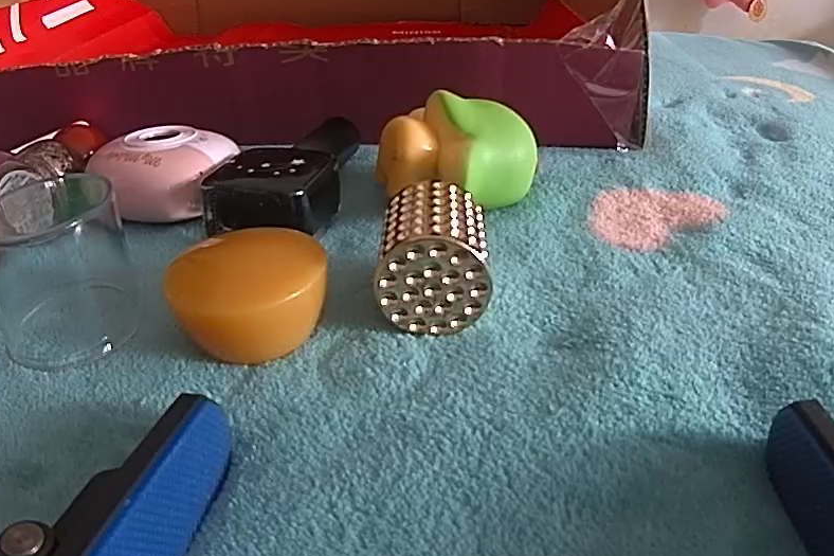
In reality, the studded gold cylinder is 23 mm wide.
Of the pink heart and the studded gold cylinder, the one with the larger depth is the pink heart.
In real life, the studded gold cylinder is about 36 mm long.
From the lens, the green-and-yellow toy seen at (x=475, y=143) is about 183 mm away.
